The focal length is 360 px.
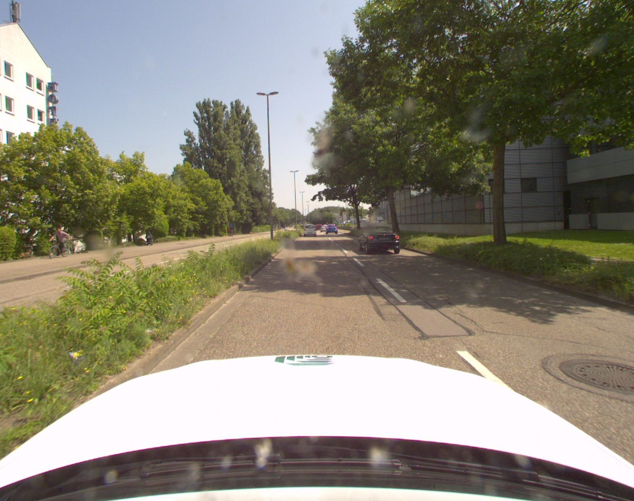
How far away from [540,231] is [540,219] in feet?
3.07

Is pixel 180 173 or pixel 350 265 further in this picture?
pixel 180 173

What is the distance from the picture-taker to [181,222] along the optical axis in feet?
136

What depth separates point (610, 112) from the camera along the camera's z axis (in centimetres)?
840

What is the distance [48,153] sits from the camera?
21657mm

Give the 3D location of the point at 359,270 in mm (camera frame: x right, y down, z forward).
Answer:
(1396, 643, 12402)

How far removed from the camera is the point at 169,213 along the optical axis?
41.3 meters

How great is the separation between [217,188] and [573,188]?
1599 inches

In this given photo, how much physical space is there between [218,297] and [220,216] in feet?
151

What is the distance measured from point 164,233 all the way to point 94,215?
45.8 feet

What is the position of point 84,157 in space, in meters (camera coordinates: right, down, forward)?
(-15.47, -6.04, 22.34)

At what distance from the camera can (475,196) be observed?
25.4m

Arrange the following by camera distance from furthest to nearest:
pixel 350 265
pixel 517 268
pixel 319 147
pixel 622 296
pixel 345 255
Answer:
1. pixel 319 147
2. pixel 345 255
3. pixel 350 265
4. pixel 517 268
5. pixel 622 296

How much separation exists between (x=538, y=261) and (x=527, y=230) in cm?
2140

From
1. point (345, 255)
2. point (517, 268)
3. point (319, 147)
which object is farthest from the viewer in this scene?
point (319, 147)

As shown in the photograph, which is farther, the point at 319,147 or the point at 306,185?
the point at 306,185

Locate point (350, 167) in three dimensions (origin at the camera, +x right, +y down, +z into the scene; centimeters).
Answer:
(260, -672, 2855)

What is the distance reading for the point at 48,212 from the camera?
69.7 ft

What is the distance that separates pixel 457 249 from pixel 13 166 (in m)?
25.1

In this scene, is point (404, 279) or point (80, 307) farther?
point (404, 279)

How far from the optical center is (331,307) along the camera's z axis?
22.6ft

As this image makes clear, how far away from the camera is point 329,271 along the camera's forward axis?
39.7 ft

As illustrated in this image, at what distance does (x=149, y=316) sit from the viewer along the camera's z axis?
428cm
